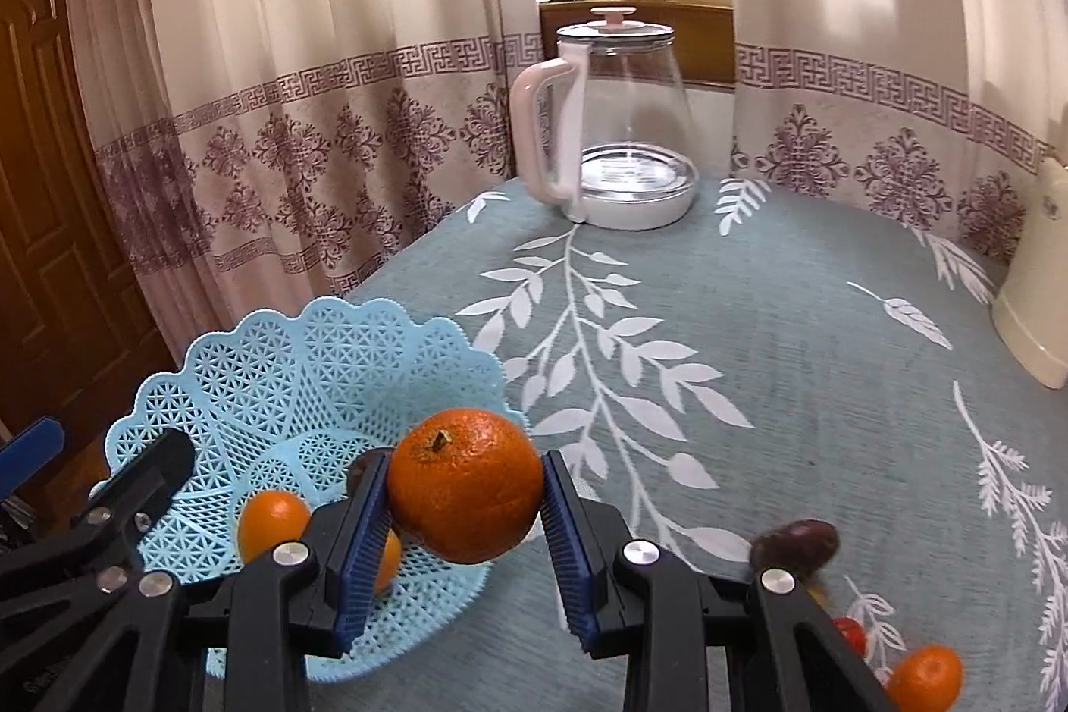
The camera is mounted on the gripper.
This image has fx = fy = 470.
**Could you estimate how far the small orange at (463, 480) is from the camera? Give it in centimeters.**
10 centimeters

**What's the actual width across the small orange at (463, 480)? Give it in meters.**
0.04 meters

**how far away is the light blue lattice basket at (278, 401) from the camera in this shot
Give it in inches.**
11 inches

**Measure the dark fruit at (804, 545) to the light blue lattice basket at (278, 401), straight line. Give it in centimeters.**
29 centimeters

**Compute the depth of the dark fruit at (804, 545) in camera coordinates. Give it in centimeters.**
14 centimeters

